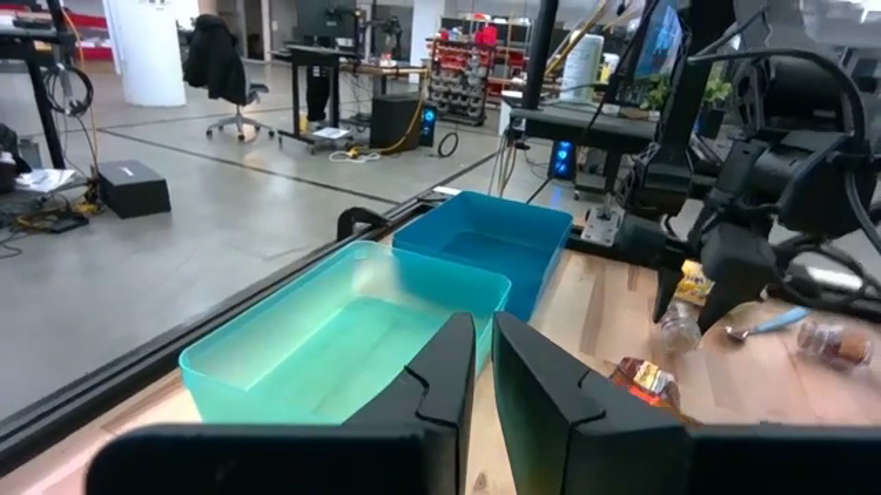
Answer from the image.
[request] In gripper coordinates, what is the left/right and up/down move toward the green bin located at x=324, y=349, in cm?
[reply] To center the green bin located at x=324, y=349 on the tool axis, the gripper moves 12.8 cm left and 18.1 cm down.
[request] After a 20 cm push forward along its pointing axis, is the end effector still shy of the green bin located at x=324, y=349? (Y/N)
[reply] Y
